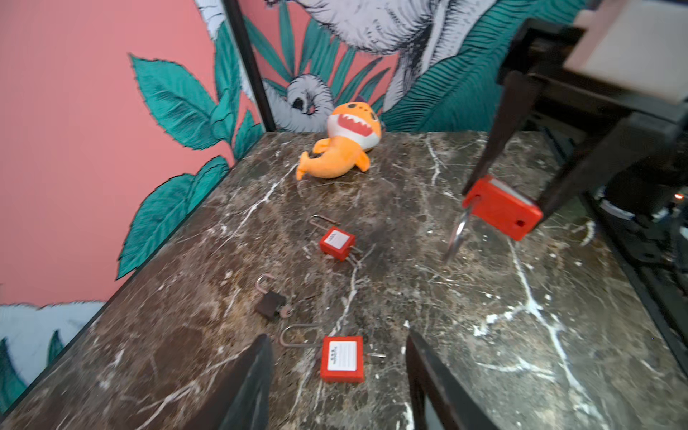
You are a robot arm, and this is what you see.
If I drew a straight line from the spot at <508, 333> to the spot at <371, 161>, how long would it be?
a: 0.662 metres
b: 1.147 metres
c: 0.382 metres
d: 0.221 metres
c: 0.382 metres
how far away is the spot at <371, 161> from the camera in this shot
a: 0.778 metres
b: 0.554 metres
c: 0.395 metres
b: 0.554 metres
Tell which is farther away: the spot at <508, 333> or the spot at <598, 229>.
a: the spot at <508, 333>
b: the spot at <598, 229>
b: the spot at <598, 229>
